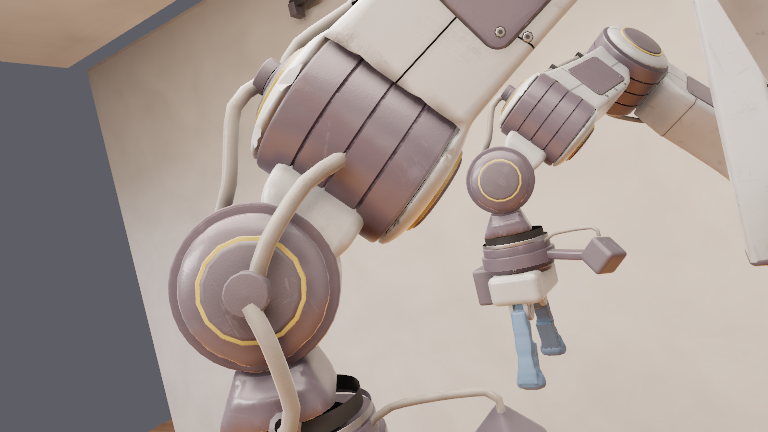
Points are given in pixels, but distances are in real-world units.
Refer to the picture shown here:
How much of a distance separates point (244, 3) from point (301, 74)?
2.81 metres

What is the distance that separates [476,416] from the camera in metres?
2.37

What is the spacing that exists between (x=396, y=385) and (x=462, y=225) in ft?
2.86

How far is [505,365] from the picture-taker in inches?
89.18

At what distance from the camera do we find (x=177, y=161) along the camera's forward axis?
3.13m

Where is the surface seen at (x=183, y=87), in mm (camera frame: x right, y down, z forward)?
(-1139, -730, 3021)

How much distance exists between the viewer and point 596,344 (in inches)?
81.20

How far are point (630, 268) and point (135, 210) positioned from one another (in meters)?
2.89

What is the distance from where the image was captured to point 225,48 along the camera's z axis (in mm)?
2820

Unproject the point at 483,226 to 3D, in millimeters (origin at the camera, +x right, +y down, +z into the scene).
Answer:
(417, 44, 2229)

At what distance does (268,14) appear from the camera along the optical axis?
2.65 meters

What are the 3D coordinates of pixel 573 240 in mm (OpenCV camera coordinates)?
(731, 95, 2053)

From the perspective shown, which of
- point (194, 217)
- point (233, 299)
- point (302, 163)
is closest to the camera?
point (233, 299)

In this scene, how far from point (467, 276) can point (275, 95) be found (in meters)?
2.17

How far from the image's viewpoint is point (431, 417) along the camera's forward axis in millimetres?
2488

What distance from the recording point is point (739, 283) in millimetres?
1797

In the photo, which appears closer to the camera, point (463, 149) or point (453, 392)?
point (453, 392)

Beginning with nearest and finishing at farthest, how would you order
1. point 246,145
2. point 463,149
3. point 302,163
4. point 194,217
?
1. point 302,163
2. point 463,149
3. point 246,145
4. point 194,217

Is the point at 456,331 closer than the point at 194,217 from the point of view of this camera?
Yes

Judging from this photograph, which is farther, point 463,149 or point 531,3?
point 463,149

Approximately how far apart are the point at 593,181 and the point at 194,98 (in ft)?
7.11

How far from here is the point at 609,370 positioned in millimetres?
2051

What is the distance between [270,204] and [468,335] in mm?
2242
